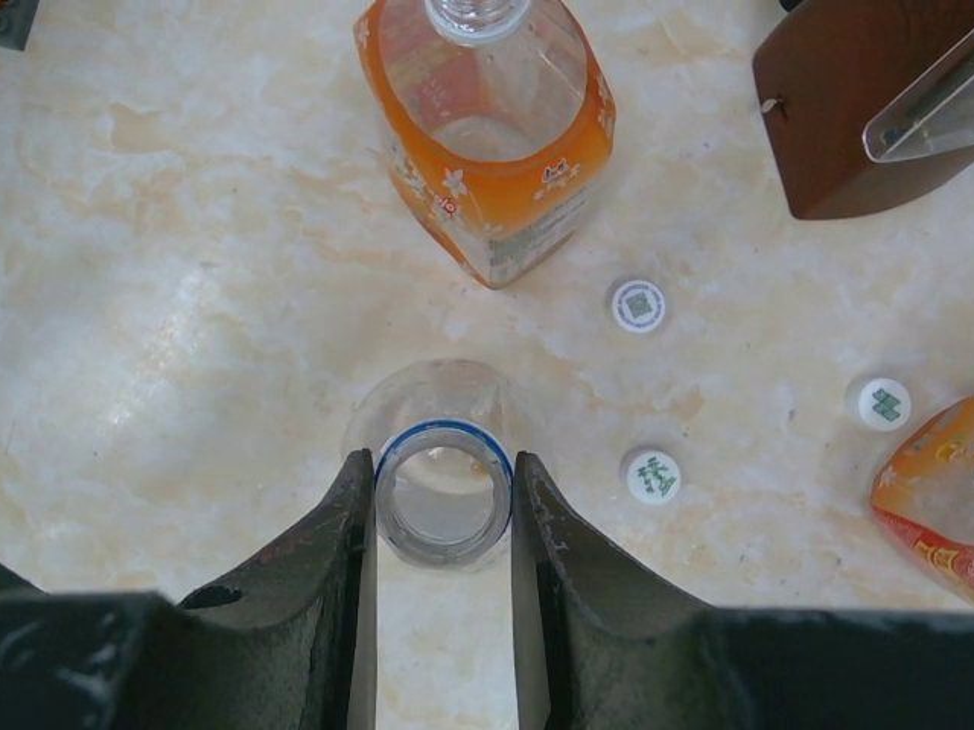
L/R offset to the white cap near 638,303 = Right: 9.5 centimetres.
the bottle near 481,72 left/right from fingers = Right: 0.8 centimetres.
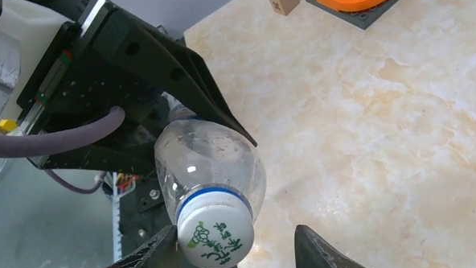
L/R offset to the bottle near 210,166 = Left: 1.5 centimetres.
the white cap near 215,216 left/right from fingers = Left: 0.8 centimetres.
